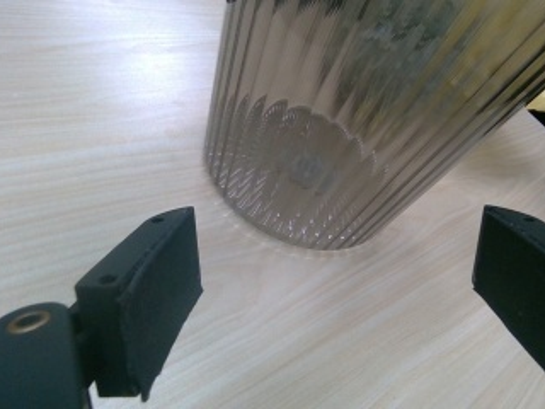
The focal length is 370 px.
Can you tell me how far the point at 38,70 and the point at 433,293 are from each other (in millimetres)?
350

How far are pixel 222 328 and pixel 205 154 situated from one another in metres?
0.13

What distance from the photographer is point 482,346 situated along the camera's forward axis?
0.887ft

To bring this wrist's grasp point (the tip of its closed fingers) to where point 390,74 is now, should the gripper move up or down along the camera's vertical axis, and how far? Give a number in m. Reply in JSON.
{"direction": "up", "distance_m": 0.062}

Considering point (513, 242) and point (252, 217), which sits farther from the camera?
point (252, 217)

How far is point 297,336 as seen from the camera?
0.761 feet

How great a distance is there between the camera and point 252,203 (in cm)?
25.0

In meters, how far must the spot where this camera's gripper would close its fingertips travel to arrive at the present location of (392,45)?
0.08

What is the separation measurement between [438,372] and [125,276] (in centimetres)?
25.0

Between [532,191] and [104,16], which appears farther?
[532,191]

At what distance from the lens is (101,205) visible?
0.24 m

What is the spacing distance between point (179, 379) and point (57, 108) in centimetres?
20.8

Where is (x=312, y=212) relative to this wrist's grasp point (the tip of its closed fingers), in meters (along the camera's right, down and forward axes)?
(0.007, -0.003, 0.120)

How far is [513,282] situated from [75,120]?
0.29 m

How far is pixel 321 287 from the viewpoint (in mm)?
258

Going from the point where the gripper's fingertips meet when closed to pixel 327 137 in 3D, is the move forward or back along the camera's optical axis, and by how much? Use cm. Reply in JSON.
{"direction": "forward", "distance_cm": 7.4}

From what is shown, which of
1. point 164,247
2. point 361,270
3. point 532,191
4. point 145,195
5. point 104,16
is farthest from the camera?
point 532,191

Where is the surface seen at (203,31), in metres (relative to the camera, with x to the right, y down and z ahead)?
(-0.072, -0.182, 0.396)

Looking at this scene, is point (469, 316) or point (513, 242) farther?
point (469, 316)

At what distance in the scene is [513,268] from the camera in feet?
0.26

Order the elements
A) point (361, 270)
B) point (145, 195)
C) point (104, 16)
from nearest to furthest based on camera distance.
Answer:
point (145, 195) → point (361, 270) → point (104, 16)

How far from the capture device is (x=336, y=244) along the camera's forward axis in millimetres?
266

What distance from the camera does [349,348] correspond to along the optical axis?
237mm

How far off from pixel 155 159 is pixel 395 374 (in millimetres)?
224

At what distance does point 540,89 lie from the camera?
0.17 m

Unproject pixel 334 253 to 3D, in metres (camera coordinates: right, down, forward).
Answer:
(0.048, 0.037, 0.279)

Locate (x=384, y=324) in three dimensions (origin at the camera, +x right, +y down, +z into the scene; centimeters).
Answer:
(7.9, 8.5, 25.6)
